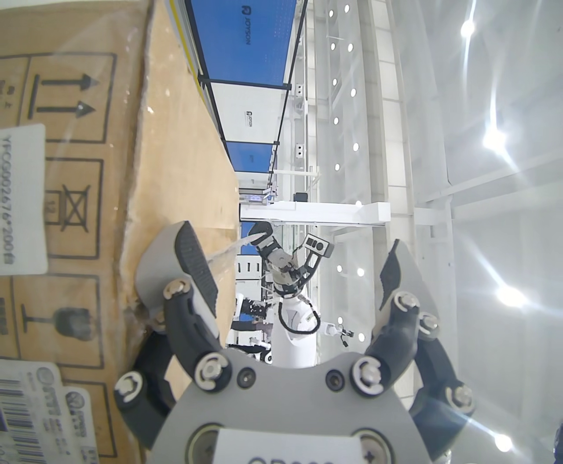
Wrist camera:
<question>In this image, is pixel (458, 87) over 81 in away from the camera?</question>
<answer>yes</answer>
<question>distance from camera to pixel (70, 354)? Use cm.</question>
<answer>It's about 6.5 cm away.</answer>
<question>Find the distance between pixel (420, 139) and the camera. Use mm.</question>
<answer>4860 mm.</answer>
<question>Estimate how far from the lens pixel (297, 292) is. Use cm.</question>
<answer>Maybe 44.8 cm.</answer>
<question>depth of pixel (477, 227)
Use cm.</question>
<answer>It's roughly 385.2 cm from the lens.</answer>
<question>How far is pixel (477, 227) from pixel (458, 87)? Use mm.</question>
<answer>Roughly 2762 mm.</answer>
